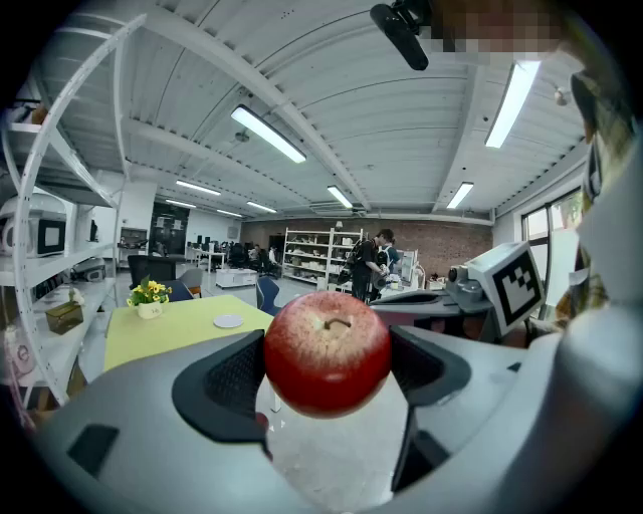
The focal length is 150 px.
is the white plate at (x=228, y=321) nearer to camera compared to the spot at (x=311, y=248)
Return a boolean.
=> True
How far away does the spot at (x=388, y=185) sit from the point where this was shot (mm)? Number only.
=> 3146
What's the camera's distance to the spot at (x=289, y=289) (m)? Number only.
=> 4.272
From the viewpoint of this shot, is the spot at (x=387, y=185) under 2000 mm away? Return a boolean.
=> False
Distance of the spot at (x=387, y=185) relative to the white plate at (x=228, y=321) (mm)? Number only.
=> 3716
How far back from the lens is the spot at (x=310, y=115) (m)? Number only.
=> 1.536
